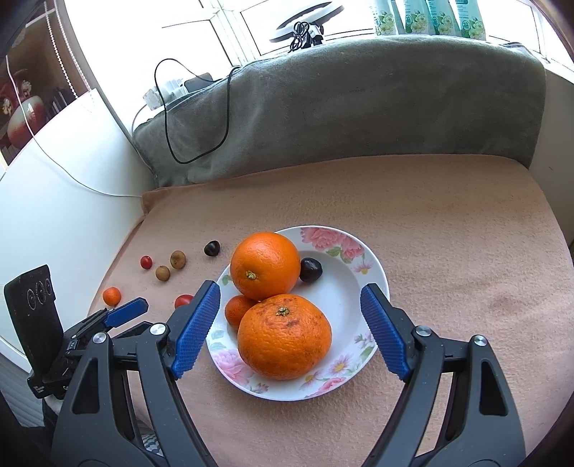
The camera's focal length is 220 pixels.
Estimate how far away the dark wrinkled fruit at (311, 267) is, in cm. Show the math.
Real size ≈ 2.5 cm
Endpoints: (310, 282), (312, 258)
Size in the image = √((312 − 310)² + (282 − 258)²) = 24 px
Distance from the camera = focal length × real size ÷ size in the image = 220 × 2.5 ÷ 24 = 22.9 cm
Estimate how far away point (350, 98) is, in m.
0.244
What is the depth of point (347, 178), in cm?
31.0
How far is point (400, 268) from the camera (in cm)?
20.0
